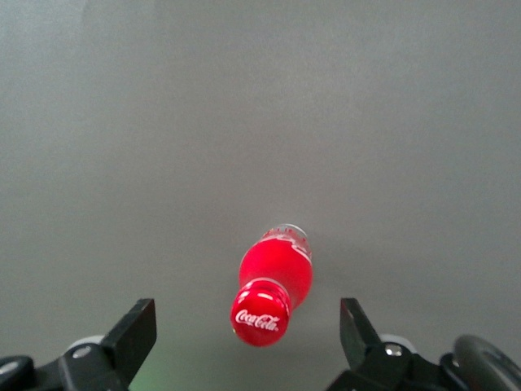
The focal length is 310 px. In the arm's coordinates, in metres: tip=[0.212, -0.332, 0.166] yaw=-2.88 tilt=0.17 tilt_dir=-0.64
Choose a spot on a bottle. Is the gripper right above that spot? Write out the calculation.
Bottle: at (275, 270)
Where the gripper would land: (244, 303)
Error right in the picture ≈ 0.013 m
Error up in the picture ≈ 0.008 m
Picture right, in the arm's axes = (cos(yaw), sin(yaw)) = (cos(-2.88), sin(-2.88)) = (-0.966, -0.259)
Picture up, in the arm's axes = (-sin(yaw), cos(yaw)) = (0.259, -0.966)
Move = error right × picture right + error up × picture up = 0.013 × (-0.966, -0.259) + 0.008 × (0.259, -0.966) = (-0.010, -0.011) m
Goal = tip + move = (0.212, -0.332) + (-0.010, -0.011) = (0.202, -0.343) m
Length of the move = √((-0.010)² + (-0.011)²) = 0.015 m
Lined up (within 0.02 m)? 0.015 < 0.02, so yes
